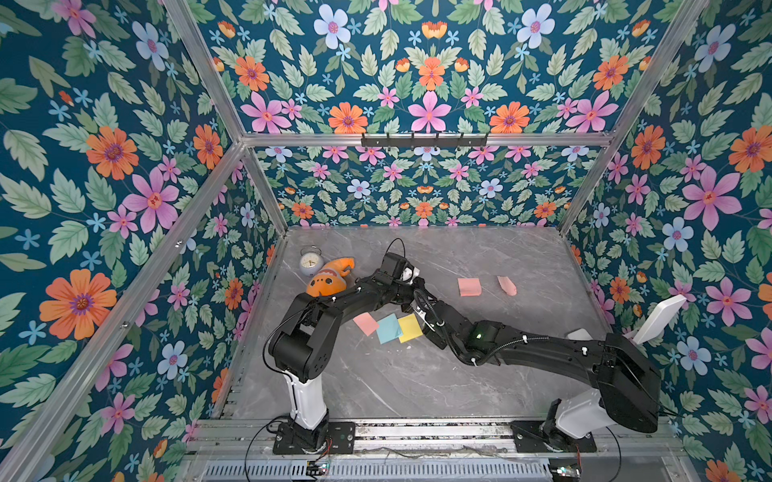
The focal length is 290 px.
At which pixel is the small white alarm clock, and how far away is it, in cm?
(312, 262), 106.5 cm
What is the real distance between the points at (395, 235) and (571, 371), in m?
0.843
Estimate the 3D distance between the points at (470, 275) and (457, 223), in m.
0.271
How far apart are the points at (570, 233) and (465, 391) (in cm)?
81.3
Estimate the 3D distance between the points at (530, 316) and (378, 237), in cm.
63.8
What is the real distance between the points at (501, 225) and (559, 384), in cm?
65.5
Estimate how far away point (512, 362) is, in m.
0.554
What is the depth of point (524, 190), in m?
1.128
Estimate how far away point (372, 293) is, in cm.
67.9
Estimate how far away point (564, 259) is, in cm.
112.8
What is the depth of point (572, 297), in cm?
101.9
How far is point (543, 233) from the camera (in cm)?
121.1
